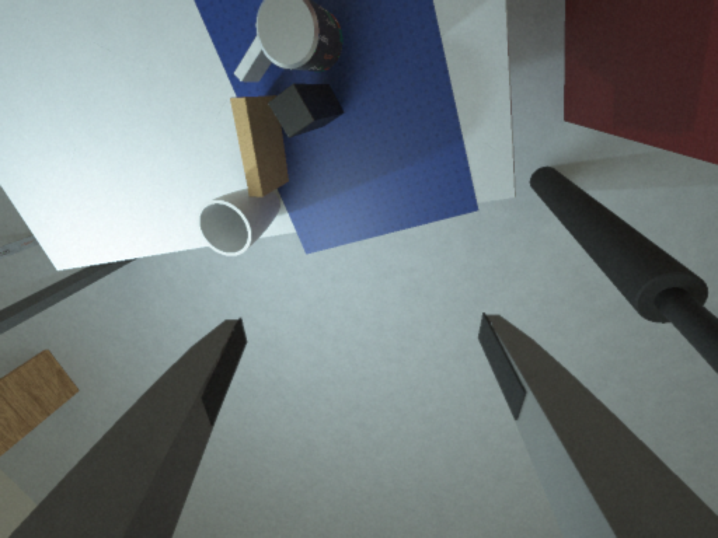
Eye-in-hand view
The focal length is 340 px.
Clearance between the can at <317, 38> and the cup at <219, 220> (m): 0.18
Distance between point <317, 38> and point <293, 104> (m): 0.07
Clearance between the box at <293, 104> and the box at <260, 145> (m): 0.05
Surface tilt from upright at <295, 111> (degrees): 90
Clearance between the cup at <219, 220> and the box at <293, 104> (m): 0.13
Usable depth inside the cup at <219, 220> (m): 0.12
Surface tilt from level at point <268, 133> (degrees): 90
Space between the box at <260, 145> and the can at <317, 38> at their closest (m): 0.06
